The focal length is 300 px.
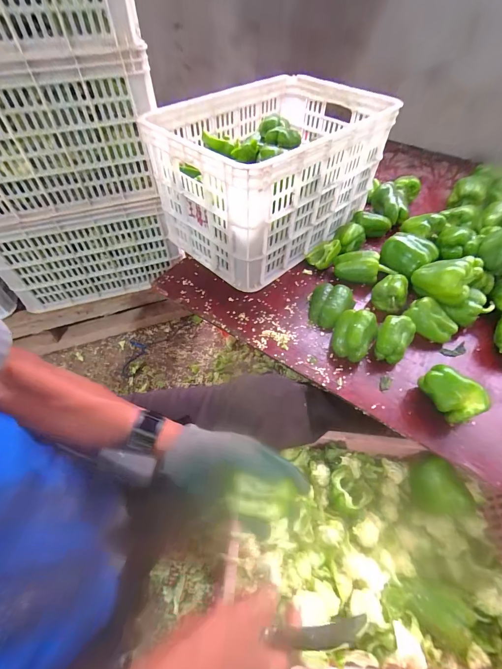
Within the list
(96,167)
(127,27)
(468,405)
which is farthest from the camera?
(96,167)

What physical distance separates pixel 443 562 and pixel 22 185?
1140 millimetres

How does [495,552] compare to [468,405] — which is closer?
[468,405]

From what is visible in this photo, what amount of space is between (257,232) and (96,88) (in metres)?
0.434

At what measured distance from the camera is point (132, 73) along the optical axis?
0.601 metres

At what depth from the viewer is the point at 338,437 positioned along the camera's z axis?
599mm

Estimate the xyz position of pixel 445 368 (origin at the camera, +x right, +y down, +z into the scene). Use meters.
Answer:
(0.334, 0.058, 0.520)

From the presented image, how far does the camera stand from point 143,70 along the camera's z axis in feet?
2.047

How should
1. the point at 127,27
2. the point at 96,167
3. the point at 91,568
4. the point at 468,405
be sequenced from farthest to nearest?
the point at 96,167, the point at 127,27, the point at 468,405, the point at 91,568

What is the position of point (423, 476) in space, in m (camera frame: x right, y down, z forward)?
(0.329, 0.272, 0.577)

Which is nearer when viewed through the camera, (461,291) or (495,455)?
(495,455)

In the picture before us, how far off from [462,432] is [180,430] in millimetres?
485

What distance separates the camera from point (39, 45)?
0.531 metres

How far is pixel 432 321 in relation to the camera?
0.607m

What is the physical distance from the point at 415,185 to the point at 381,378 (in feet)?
1.968

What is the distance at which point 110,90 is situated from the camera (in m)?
0.612

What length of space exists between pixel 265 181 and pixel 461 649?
0.833 metres

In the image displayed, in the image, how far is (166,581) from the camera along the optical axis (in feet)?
2.214

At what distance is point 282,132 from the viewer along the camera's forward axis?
2.061 ft

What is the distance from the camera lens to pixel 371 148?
0.701m

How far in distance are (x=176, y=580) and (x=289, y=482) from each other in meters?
0.503

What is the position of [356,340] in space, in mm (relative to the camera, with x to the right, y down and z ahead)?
(199, 12, 570)

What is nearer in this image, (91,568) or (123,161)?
(91,568)
